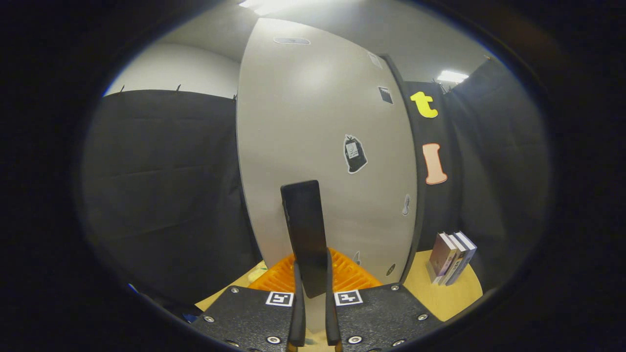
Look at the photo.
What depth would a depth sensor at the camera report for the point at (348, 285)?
roughly 3.3 inches
